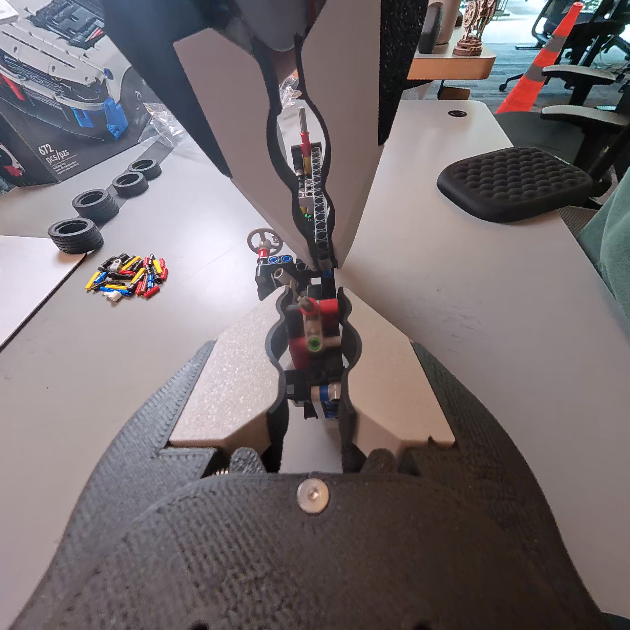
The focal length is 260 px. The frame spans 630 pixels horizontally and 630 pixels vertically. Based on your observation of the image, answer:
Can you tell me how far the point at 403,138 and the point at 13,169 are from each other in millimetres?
601

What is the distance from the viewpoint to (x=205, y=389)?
3.00 inches

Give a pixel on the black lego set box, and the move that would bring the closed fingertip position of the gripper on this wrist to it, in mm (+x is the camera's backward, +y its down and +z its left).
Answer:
[51,112], offset (-215, -267, 367)

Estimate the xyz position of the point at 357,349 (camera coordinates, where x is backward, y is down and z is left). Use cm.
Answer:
(-9.5, 1.2, -1.5)

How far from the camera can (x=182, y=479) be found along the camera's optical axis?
0.184ft

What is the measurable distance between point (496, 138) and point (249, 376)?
58.6 centimetres

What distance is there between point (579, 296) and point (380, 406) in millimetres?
297

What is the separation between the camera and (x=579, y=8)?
51.13 inches

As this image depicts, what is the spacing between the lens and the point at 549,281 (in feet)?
0.861

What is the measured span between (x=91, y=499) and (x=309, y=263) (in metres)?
0.119

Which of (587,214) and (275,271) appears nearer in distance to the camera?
(275,271)

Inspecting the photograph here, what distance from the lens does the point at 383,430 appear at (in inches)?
2.59

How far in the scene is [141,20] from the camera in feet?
0.257

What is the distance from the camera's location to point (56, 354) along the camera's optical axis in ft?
0.754

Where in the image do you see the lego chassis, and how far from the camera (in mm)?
(315, 341), 119 mm

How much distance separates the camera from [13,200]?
37.7cm

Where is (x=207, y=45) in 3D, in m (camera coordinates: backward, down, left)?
(-0.082, -0.084, 0.034)

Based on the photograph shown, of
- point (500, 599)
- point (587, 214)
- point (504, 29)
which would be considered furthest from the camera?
point (504, 29)

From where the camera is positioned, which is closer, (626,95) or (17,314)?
(17,314)
